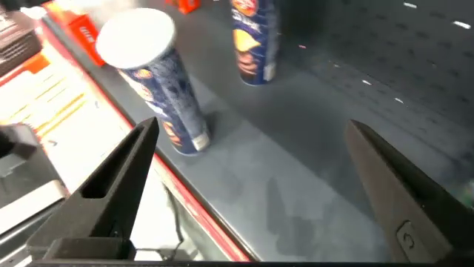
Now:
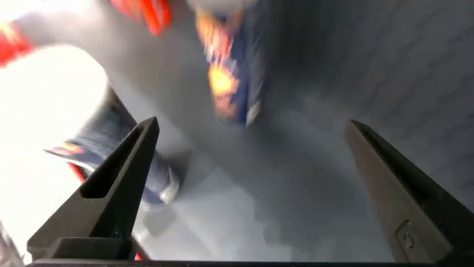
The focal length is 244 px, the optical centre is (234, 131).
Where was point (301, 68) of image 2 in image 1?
[310, 28]
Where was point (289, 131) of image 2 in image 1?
[299, 86]
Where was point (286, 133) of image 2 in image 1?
[297, 87]
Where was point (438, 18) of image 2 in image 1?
out of view
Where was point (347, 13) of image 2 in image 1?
out of view
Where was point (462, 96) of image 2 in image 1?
[438, 32]
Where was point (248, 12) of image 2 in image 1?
out of view
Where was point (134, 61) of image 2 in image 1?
hidden
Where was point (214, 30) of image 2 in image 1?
out of view
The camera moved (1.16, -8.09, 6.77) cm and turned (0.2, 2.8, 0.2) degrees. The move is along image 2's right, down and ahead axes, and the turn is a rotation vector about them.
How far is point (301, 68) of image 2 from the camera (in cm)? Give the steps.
Same point in image 1: (310, 28)
Lens distortion: small
Corrected for the turn = (310, 28) rotated by (-0.2, -2.8, -0.2) degrees = (297, 30)
Parallax in y = 30 − 68 = -38 px
Pixels from centre = 30 − 131 = -101 px
Depth = (focal length × move down − pixels from centre × move ahead) ÷ parallax = (244 × (-8.09) − (-101) × 6.77) ÷ (-38) = (-1973.96 − (-683.77)) ÷ (-38) = -1290.19 ÷ (-38) = 34.0 cm
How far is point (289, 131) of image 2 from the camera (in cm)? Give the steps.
Same point in image 1: (299, 86)
Lens distortion: small
Corrected for the turn = (299, 86) rotated by (-0.2, -2.8, -0.2) degrees = (286, 87)
Parallax in y = 87 − 131 = -44 px
Pixels from centre = 87 − 131 = -44 px
Depth = (focal length × move down − pixels from centre × move ahead) ÷ parallax = (244 × (-8.09) − (-44) × 6.77) ÷ (-44) = (-1973.96 − (-297.88)) ÷ (-44) = -1676.08 ÷ (-44) = 38.1 cm
